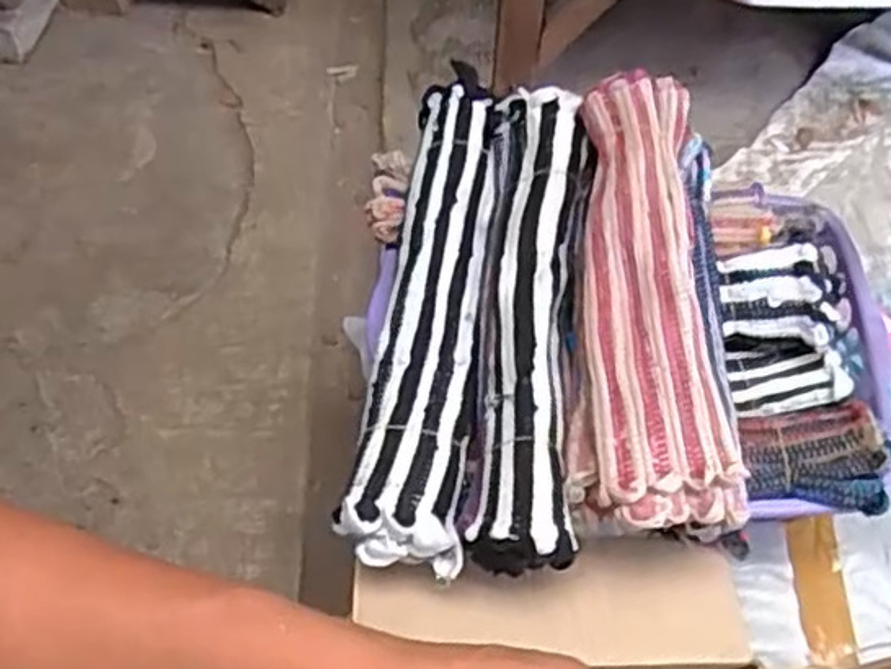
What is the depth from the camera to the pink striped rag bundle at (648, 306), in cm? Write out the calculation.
Edge pixels: (633, 70), (663, 527)
Physical size parallel to the image plane ≈ 34.8 cm
Size in the image = √((663 − 633)² + (527 − 70)²) = 458 px
Focal length ≈ 940 px
Depth = focal length × physical size ÷ size in the image = 940 × 34.8 ÷ 458 = 71.4 cm
